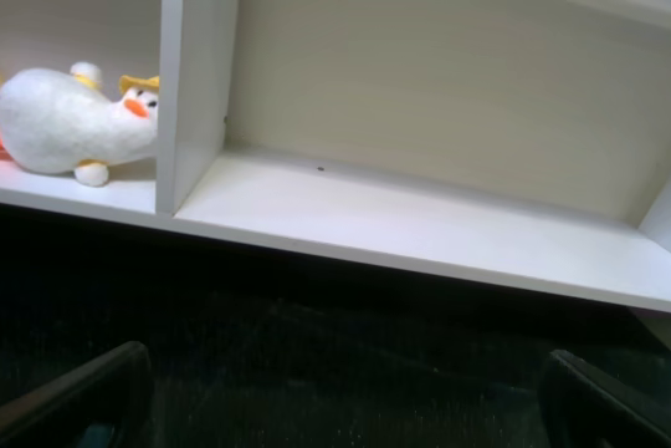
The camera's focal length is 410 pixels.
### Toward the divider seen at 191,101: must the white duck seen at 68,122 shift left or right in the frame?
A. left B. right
B

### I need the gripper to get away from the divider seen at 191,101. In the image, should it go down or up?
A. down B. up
A

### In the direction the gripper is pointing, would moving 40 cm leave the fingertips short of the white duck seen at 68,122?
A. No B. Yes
A

